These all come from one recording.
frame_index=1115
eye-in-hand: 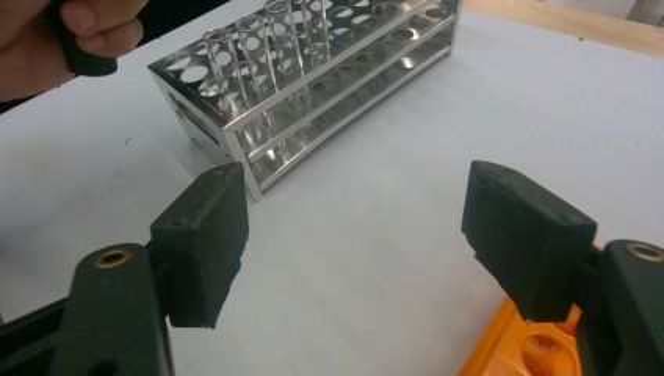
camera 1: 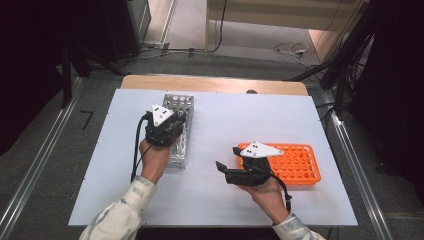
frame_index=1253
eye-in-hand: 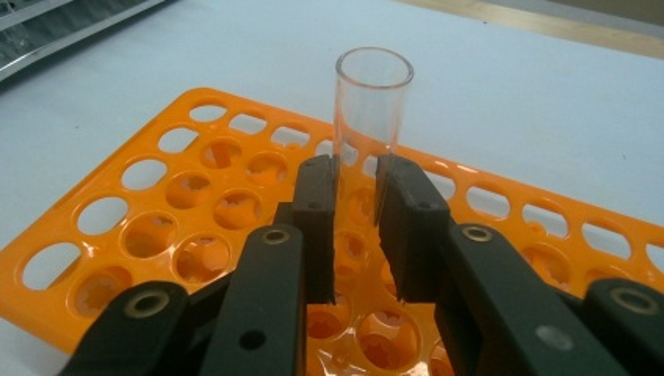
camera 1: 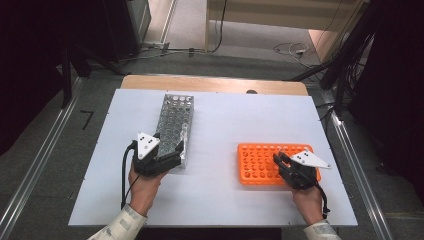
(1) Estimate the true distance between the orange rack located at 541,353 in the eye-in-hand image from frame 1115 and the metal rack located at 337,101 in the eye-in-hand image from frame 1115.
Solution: approximately 19.3 centimetres
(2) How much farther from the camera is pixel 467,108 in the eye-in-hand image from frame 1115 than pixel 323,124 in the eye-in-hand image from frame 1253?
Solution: 12.5 centimetres
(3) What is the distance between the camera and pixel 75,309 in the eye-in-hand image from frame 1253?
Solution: approximately 10.6 centimetres
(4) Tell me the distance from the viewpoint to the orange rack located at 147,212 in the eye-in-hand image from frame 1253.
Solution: approximately 12.8 centimetres
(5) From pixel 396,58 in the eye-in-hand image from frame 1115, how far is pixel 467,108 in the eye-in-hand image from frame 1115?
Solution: approximately 7.3 centimetres
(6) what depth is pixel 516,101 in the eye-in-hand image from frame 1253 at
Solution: approximately 26.1 centimetres
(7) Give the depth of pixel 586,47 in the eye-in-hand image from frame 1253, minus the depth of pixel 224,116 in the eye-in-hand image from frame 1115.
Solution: 11.7 centimetres
